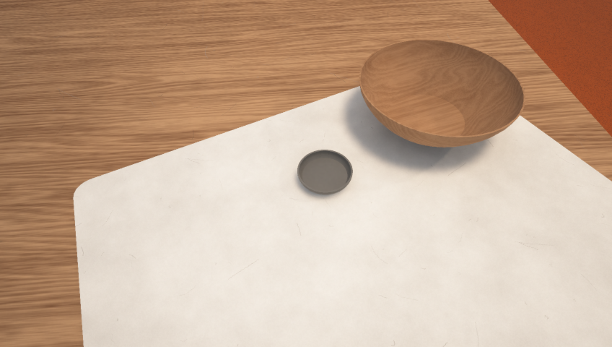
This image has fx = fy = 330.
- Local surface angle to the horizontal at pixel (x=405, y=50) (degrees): 66°
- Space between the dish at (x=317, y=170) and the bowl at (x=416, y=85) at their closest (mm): 49 millimeters
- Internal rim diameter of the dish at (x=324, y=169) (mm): 52 millimeters
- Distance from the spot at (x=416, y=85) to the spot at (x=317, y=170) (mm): 178 millimeters
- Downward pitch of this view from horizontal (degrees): 51°
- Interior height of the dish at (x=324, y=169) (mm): 8 millimeters
